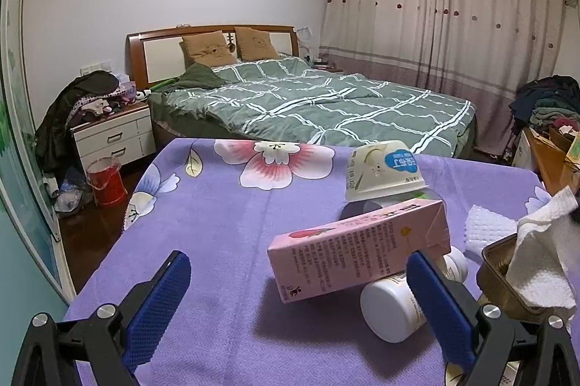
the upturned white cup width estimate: 72 mm
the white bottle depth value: 146 mm
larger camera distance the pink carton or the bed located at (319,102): the bed
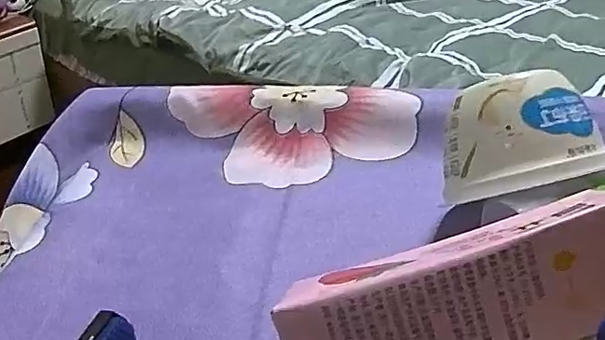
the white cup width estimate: 70 mm
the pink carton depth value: 164 mm
